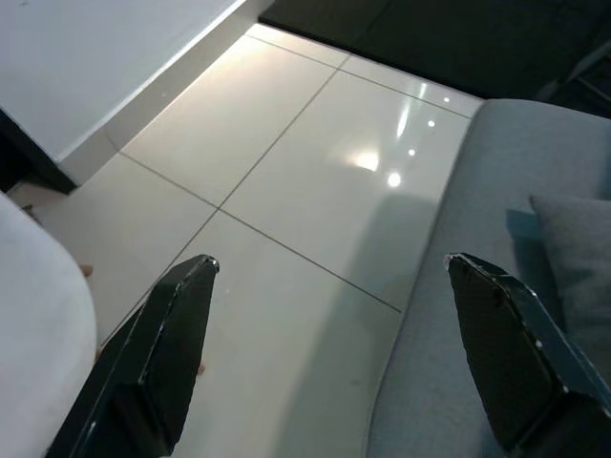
* **deeper object, pixel (x=454, y=244) vs pixel (x=377, y=152):** Pixel (x=377, y=152).
* **pixel (x=236, y=172) camera depth:** 102.5 cm.
* **distance camera to pixel (x=531, y=441):** 7.1 cm.
